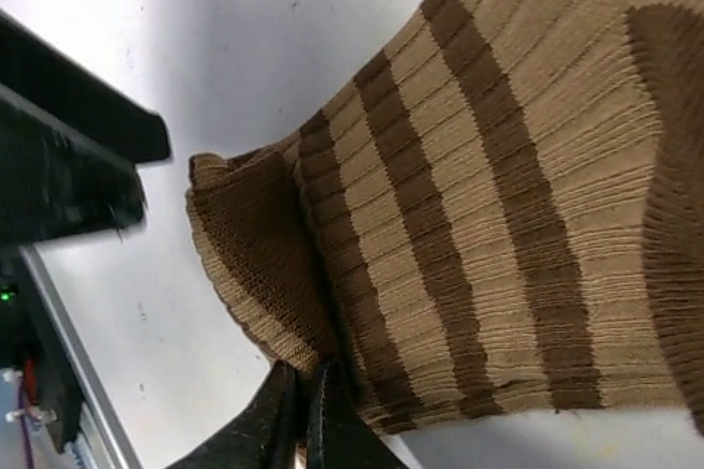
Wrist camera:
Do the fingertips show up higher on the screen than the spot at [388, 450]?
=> Yes.
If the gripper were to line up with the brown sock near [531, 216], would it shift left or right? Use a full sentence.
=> Measured against the claw, the brown sock near [531, 216] lies right.
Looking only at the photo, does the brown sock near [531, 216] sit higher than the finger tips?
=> Yes.
